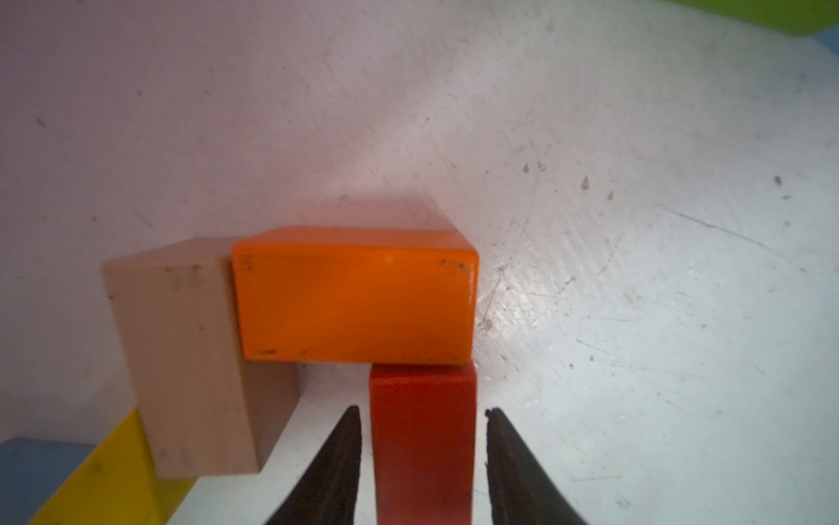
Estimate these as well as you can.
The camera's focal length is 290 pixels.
In the gripper's frame, the orange brick at pixel (x=354, y=304) sits relative to its pointing line, up or down, at 4.5 centimeters up.
In the gripper's frame, the yellow block at pixel (x=114, y=478) sits relative to its pointing line, up or down, at 0.3 centimeters down.
In the gripper's frame, the wood block at pixel (x=180, y=354) sits relative to its pointing line, up or down, at 3.3 centimeters up.
Measured against the claw, the wood block at pixel (x=180, y=354) lies left.
The lateral correction needed for the yellow block at pixel (x=114, y=478) is to the left.
In this image, the orange brick at pixel (x=354, y=304) sits on the gripper's left.
